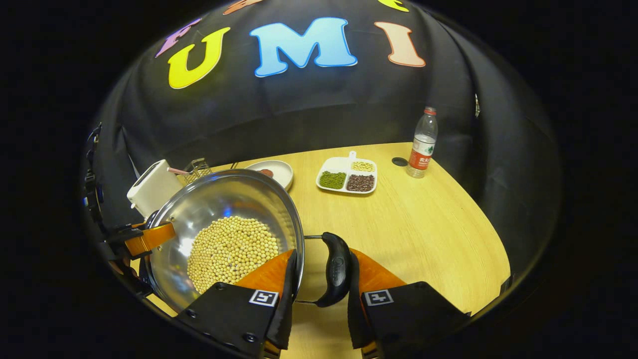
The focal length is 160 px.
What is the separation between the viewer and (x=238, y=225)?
0.21m

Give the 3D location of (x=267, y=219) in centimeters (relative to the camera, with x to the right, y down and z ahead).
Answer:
(-7.1, 5.5, 20.5)

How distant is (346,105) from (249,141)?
0.40 m

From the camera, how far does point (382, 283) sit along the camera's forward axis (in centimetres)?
7.4

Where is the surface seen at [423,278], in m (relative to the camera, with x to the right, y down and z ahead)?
(0.178, 0.186, 0.186)

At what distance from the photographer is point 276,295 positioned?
0.203 ft

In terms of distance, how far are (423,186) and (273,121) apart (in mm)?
544

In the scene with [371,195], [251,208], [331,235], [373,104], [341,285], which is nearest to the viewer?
[341,285]

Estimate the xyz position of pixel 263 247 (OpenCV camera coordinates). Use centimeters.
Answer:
(-7.3, 9.3, 18.3)

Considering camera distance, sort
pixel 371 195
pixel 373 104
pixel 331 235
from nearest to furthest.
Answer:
pixel 331 235 < pixel 371 195 < pixel 373 104

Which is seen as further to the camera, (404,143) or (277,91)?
(404,143)

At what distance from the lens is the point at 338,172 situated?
0.45 m

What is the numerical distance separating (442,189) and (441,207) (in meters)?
0.08

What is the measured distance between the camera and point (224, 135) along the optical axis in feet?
1.76

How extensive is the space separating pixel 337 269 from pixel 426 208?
1.068 feet

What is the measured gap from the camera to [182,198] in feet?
0.64

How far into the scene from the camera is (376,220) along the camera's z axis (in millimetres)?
317

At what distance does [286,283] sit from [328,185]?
1.101 ft

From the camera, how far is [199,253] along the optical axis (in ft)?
0.56

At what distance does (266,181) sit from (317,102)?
0.44m

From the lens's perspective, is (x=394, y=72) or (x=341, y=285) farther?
(x=394, y=72)

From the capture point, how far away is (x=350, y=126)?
21.98 inches

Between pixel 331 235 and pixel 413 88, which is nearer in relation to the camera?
pixel 331 235
